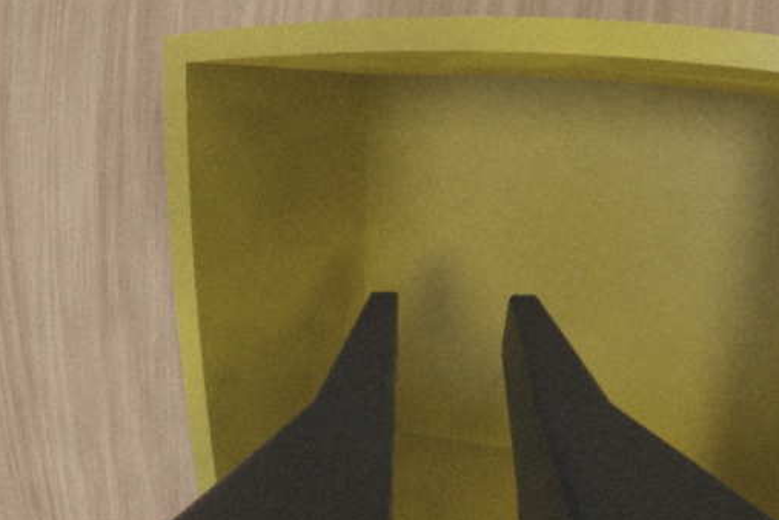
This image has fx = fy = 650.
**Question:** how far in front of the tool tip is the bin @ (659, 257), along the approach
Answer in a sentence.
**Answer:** The bin lies ahead of the gripper tips, along the gripper axis, by 3.9 cm.

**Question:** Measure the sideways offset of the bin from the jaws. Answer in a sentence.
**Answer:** The TCP must translate sideways to align with the bin, by 5.9 cm to the right.

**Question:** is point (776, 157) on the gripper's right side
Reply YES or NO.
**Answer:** YES

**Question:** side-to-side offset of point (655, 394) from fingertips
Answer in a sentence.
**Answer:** Measured left/right from the fingertips, point (655, 394) sits 6.3 cm to the right.

